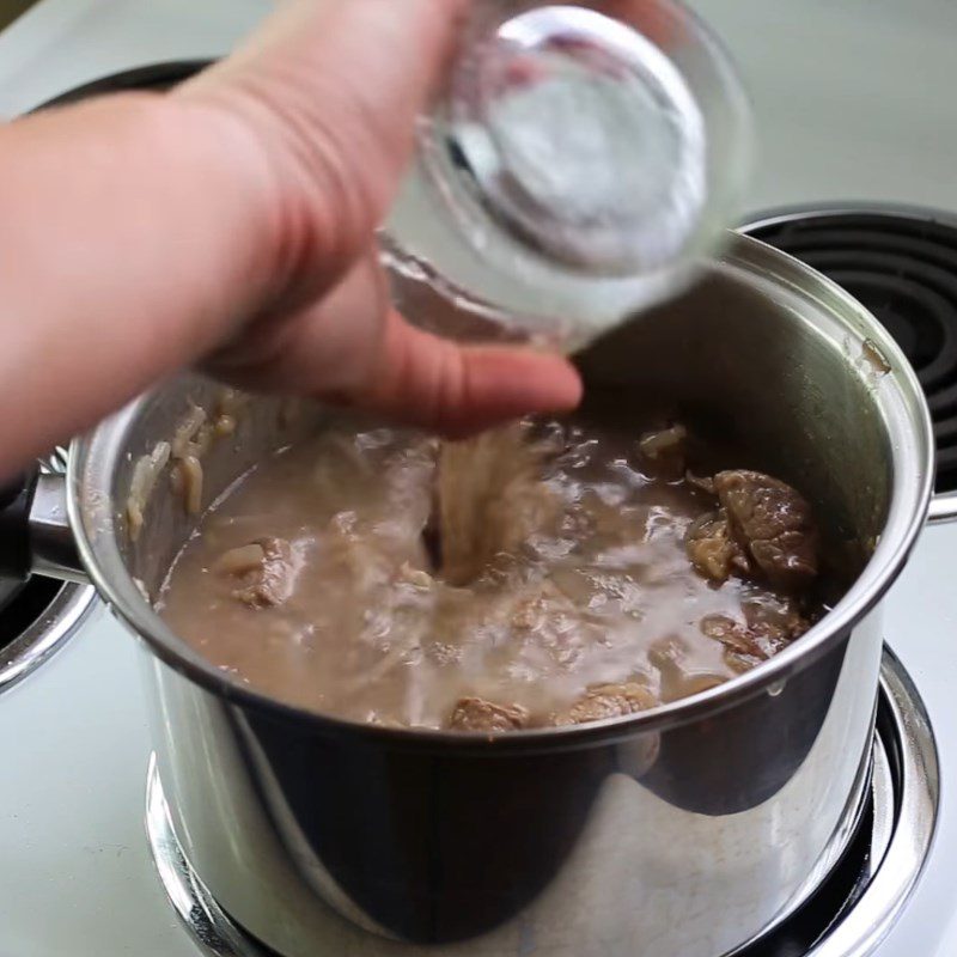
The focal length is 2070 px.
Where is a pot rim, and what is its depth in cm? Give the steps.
Pixel: (659, 718)
Endpoints: (163, 658), (928, 479)
Apparent size = √((928 - 163)² + (658 - 479)²) = 786 px
Physical size ≈ 17.0 cm
Distance = focal length × physical size / apparent size = 2070 × 17.0 / 786 = 44.8 cm
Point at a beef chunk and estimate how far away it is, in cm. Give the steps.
Pixel: (770, 526)
Endpoints: (732, 471), (810, 581)
Apparent size = √((810 - 732)² + (581 - 471)²) = 135 px
Physical size ≈ 3.9 cm
Distance = focal length × physical size / apparent size = 2070 × 3.9 / 135 = 59.8 cm
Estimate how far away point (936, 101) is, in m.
0.756
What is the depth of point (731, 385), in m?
0.634
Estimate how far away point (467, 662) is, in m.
0.577
